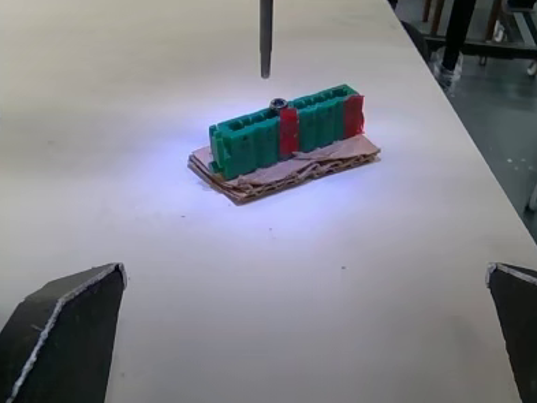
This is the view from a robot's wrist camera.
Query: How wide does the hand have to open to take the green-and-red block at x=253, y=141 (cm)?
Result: 1.5 cm.
